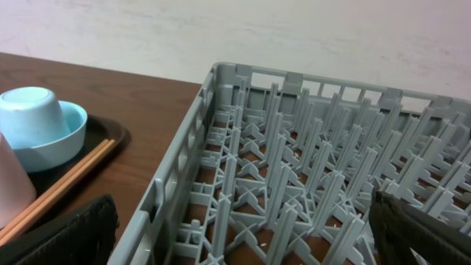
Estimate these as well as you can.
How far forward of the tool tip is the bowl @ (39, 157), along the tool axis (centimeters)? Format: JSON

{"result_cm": 17.8}

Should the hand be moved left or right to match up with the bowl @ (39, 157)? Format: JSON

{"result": "left"}

